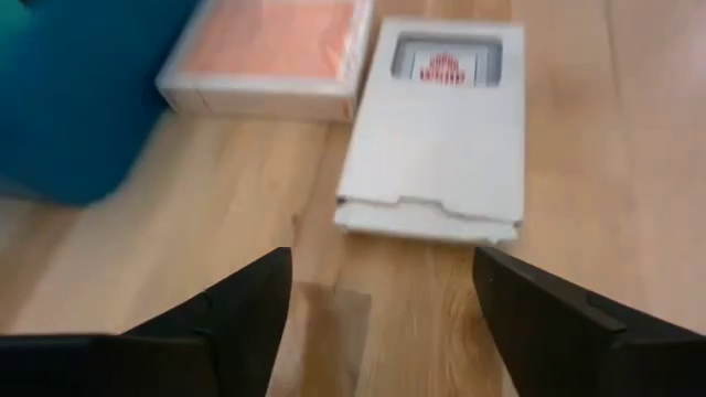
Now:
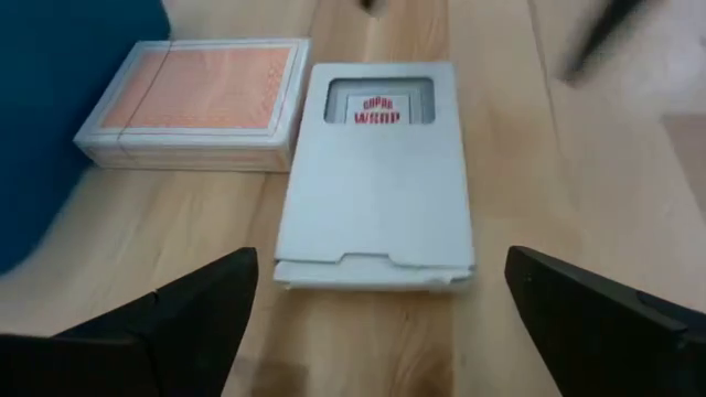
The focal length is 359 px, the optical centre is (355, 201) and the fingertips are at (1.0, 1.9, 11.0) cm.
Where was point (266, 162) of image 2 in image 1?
[332, 112]
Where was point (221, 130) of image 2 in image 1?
[291, 79]
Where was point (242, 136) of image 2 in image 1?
[311, 85]
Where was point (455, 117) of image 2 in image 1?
[520, 80]
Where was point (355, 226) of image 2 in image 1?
[413, 174]
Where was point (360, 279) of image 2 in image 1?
[414, 222]
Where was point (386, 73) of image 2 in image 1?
[455, 31]
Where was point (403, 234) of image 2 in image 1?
[457, 185]
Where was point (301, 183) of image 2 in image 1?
[366, 132]
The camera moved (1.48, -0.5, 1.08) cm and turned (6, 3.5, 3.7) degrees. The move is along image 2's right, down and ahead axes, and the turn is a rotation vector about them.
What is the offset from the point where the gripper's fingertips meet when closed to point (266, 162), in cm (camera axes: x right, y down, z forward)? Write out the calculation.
Match in image 1: (332, 112)
Lens distortion: small
With the camera's turn undone = (332, 112) rotated by (-6, -3.5, -3.7) degrees = (306, 153)
Parallax in x = 306 - 266 = 40 px
Pixels from centre = 306 - 355 = -49 px
Depth = (focal length × move right - pixels from centre × move ahead) / parallax = (359 × 1.48 - (-49) × 1.08) / 40 = (531.32 - (-52.92)) / 40 = 584.24 / 40 = 14.6 cm
Right of the camera = (x - centre x) × depth / focal length = (266 - 355) × 14.6 / 359 = -3.6 cm
Down from the camera = (y - centre y) × depth / focal length = (162 - 201) × 14.6 / 359 = -1.6 cm
From the fingertips = (right, down, depth) - fingertips = (-3.6, -1.6, 14.6) - (1.0, 1.9, 11.0) = (-4.6, -3.5, 3.6) cm
Between the fingers? no
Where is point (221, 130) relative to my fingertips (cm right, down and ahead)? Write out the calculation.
Match in image 1: (291, 79)
Lens distortion: small
With the camera's turn undone = (291, 79) rotated by (-6, -3.5, -3.7) degrees = (264, 123)
Parallax in x = 264 - 221 = 43 px
Pixels from centre = 264 - 355 = -91 px
Depth = (focal length × move right - pixels from centre × move ahead) / parallax = (359 × 1.48 - (-91) × 1.08) / 43 = (531.32 - (-98.28)) / 43 = 629.6 / 43 = 14.6 cm
Right of the camera = (x - centre x) × depth / focal length = (221 - 355) × 14.6 / 359 = -5.4 cm
Down from the camera = (y - centre y) × depth / focal length = (130 - 201) × 14.6 / 359 = -2.9 cm
From the fingertips = (right, down, depth) - fingertips = (-5.4, -2.9, 14.6) - (1.0, 1.9, 11.0) = (-6.4, -4.8, 3.6) cm
Between the fingers? no
